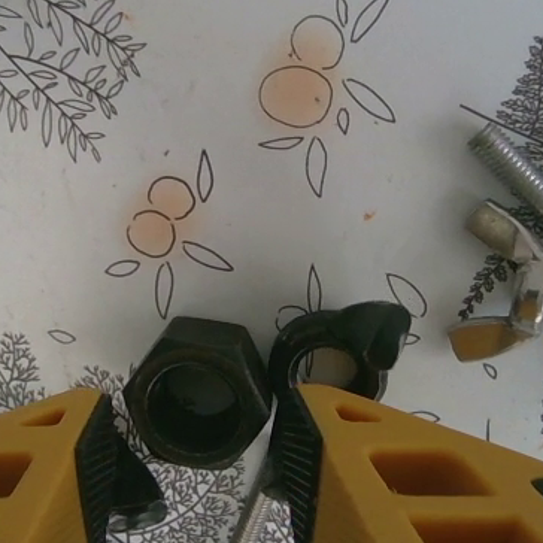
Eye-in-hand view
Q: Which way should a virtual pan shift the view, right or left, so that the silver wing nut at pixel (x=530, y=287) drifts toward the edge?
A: left
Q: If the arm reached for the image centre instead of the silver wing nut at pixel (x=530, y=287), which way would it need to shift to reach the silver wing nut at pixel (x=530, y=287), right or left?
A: right
